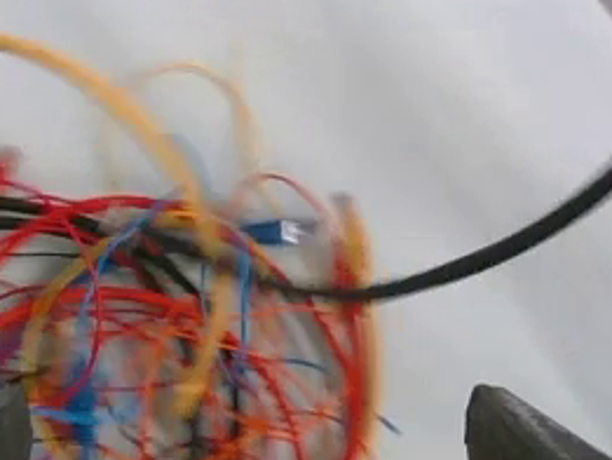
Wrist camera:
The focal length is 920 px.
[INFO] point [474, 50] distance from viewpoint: 631 millimeters.
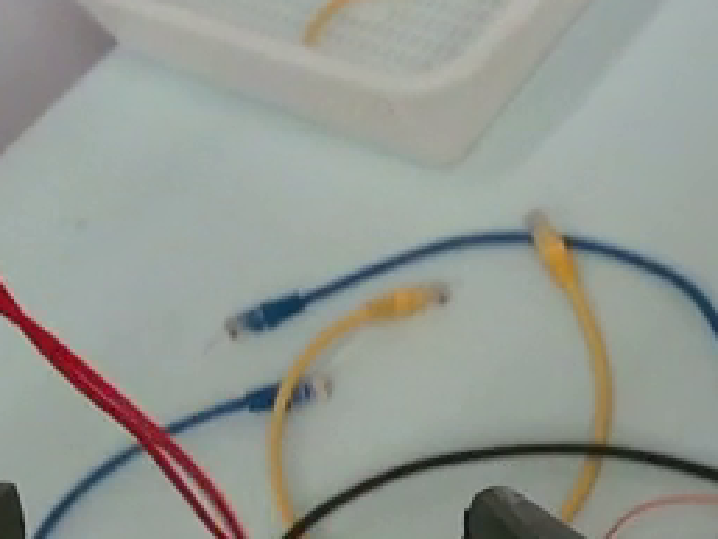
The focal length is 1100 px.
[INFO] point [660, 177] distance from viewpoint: 598 millimeters.
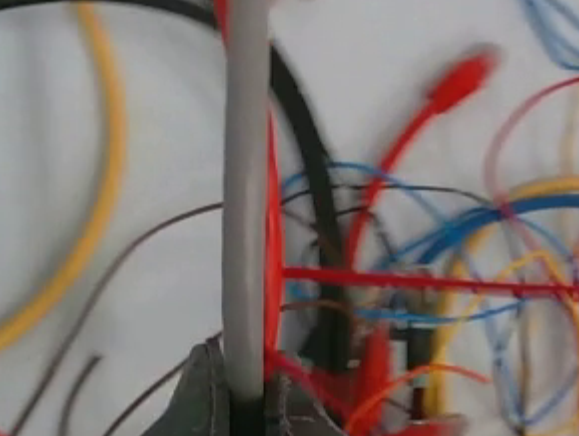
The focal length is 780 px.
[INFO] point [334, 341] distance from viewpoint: 266 millimeters.
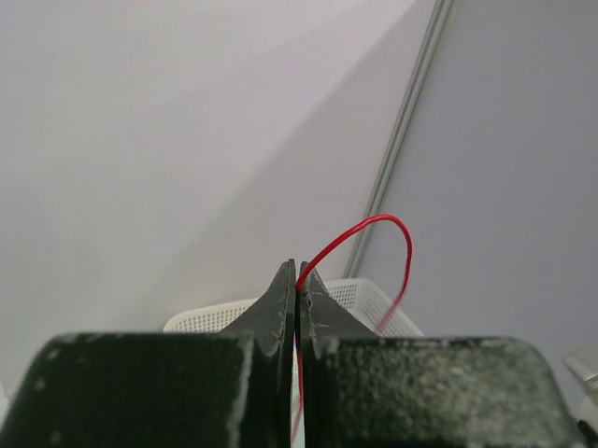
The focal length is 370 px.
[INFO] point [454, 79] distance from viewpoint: 820 millimeters.
